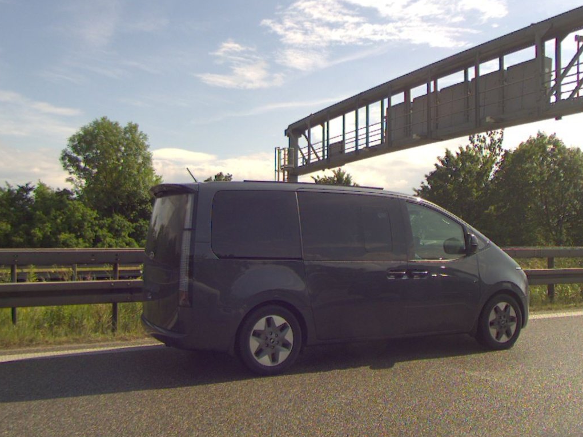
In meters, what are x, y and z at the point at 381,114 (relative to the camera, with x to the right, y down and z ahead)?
(4.20, -4.68, 26.52)

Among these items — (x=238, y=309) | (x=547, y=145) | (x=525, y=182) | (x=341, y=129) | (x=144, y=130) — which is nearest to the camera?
(x=238, y=309)

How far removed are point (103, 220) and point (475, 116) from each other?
21.2 m

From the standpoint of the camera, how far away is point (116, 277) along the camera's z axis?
227 inches

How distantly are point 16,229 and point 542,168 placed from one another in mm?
37889

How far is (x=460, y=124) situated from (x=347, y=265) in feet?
52.5

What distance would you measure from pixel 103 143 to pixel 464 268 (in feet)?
94.8

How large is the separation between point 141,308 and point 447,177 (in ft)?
139

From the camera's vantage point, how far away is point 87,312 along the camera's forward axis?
855 cm

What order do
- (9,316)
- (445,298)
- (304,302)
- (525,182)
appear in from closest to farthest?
1. (304,302)
2. (445,298)
3. (9,316)
4. (525,182)

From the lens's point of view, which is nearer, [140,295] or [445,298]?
[140,295]

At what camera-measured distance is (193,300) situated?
531 centimetres

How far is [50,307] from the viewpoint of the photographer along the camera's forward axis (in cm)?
831

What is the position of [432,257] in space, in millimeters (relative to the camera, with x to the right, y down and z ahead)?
(1703, 451, 6858)

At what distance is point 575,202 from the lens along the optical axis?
49.1 meters

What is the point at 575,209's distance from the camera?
49911 mm

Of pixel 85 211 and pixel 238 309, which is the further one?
pixel 85 211

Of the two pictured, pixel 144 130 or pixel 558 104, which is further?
pixel 144 130

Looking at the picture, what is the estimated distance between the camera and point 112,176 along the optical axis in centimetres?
3723

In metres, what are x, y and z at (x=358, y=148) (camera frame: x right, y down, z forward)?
(3.13, -3.14, 26.42)

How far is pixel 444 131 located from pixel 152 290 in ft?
60.9

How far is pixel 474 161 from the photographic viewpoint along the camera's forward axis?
1807 inches

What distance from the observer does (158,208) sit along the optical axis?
17.7 feet
